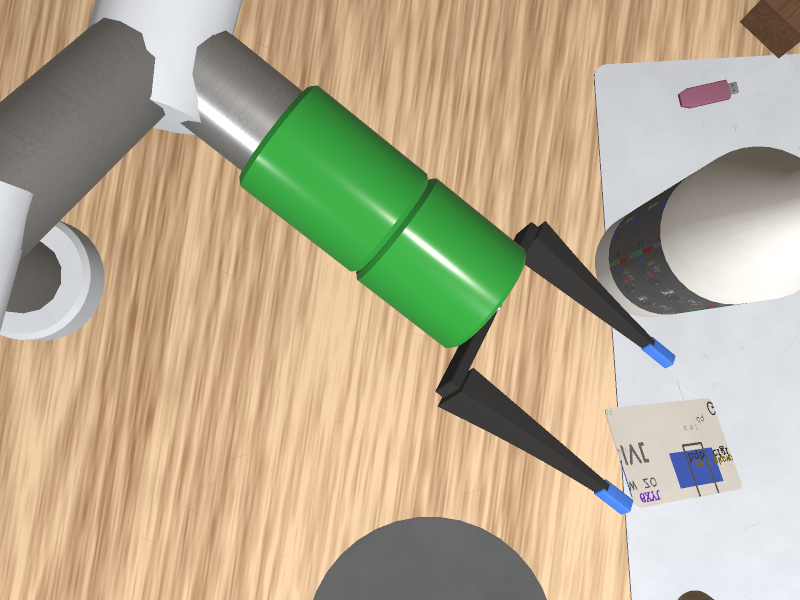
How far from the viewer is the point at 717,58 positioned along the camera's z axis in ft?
1.979

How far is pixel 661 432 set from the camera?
460 millimetres

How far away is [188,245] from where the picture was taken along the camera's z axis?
0.597 metres

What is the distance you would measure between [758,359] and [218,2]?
433 mm

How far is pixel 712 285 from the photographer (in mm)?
411

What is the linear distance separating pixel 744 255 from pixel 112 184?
43.1 centimetres

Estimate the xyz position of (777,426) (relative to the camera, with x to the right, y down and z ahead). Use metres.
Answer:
(0.266, 0.089, 0.586)

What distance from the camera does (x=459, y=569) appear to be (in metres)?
0.577

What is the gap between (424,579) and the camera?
1.894 ft

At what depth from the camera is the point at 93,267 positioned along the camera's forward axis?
57.2 centimetres

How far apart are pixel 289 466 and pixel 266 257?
0.490ft

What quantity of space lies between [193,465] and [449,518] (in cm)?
18.4

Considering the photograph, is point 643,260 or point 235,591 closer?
point 643,260

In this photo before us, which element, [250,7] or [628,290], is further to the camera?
[250,7]

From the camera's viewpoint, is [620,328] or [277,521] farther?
[277,521]

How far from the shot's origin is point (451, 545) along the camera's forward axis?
0.571 m

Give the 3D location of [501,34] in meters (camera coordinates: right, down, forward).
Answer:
(0.074, -0.194, 0.607)
